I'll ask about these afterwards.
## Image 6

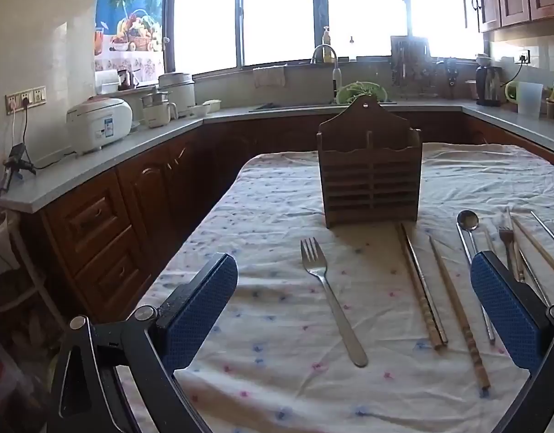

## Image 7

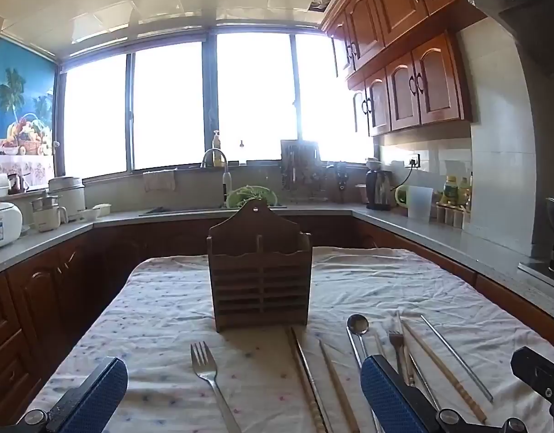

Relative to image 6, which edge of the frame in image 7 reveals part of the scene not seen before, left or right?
right

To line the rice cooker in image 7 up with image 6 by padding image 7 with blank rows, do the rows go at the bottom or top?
bottom

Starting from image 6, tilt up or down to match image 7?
up

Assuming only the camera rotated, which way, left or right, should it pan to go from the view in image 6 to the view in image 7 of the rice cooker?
right

